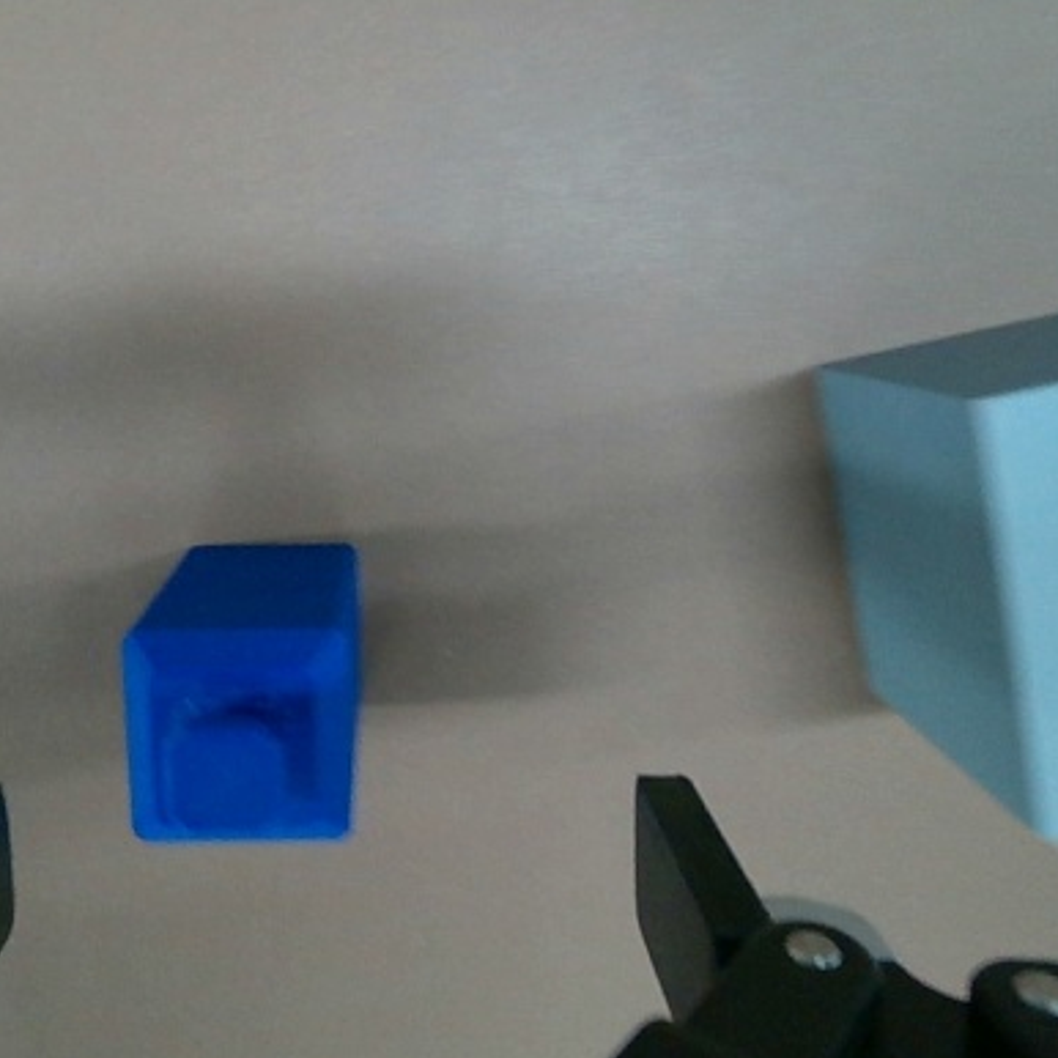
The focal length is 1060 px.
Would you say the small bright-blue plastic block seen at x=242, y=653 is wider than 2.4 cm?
yes
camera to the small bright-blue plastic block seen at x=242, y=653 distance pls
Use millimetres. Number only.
203
